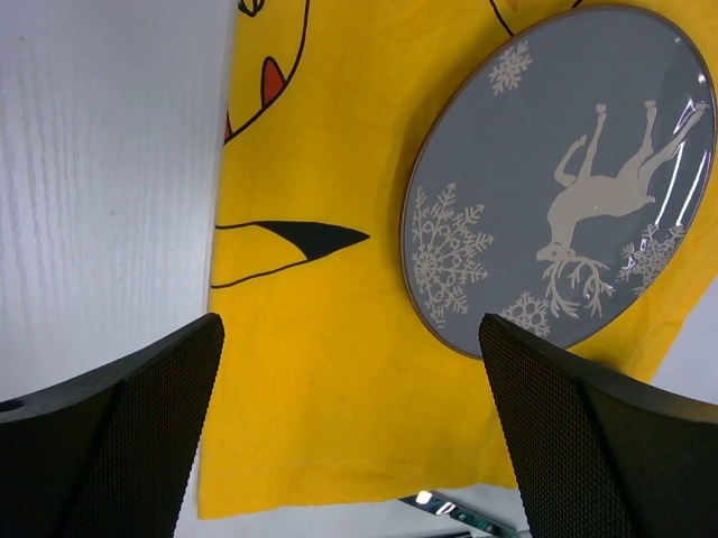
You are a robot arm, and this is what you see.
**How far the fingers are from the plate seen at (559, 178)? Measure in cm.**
18.2 centimeters

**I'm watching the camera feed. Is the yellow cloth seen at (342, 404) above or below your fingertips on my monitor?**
below

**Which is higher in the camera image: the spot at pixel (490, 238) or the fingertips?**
the spot at pixel (490, 238)

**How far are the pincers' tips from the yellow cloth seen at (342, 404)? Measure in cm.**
16.2 centimeters

